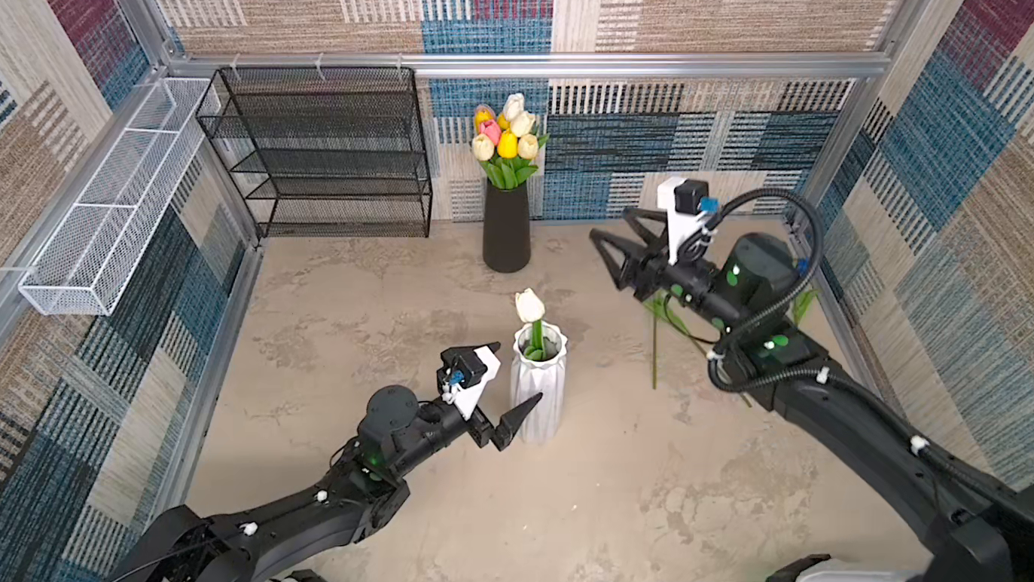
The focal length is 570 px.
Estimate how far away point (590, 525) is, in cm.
84.0
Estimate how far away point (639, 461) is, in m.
0.914
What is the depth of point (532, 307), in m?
0.726
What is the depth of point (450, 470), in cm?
90.5
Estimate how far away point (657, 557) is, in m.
0.815
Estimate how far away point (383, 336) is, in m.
1.055
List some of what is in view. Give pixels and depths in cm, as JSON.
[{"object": "white ribbed ceramic vase", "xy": [544, 378], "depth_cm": 77.0}, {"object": "black cylindrical vase", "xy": [507, 215], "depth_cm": 108.0}, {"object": "black wire shelf rack", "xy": [365, 170], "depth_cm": 117.2}]
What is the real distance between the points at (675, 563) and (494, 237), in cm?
64.2
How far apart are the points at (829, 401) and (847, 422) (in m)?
0.024
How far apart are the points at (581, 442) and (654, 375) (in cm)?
18.8
